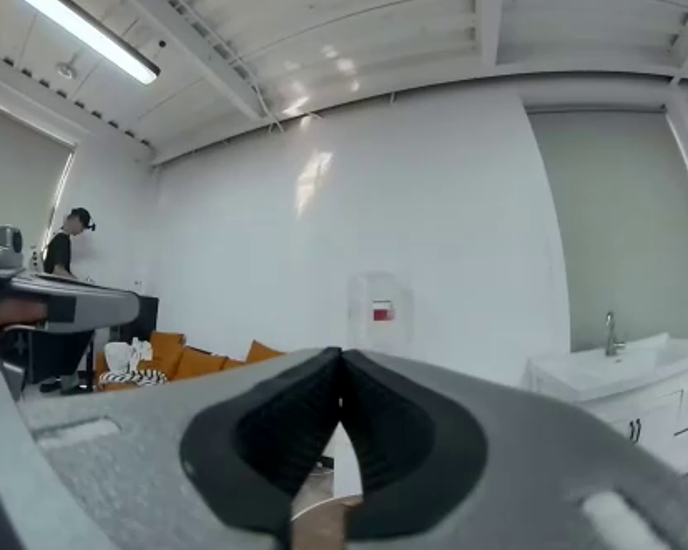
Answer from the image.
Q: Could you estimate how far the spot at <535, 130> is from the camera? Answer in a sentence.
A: The spot at <535, 130> has a depth from the camera of 1.43 metres.
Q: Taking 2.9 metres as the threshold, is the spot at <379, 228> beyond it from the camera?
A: no
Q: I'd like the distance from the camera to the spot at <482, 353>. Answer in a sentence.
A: The range from the camera to the spot at <482, 353> is 1.35 metres.
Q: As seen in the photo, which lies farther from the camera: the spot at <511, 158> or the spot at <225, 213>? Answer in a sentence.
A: Looking at the spot at <511, 158> and the spot at <225, 213>, the one further back is the spot at <225, 213>.
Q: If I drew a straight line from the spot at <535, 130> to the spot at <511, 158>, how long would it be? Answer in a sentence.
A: The 3D distance between the spot at <535, 130> and the spot at <511, 158> comes to 0.49 metres.
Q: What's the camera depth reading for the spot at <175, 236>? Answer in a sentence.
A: From where the picture was taken, the spot at <175, 236> is about 2.36 metres away.
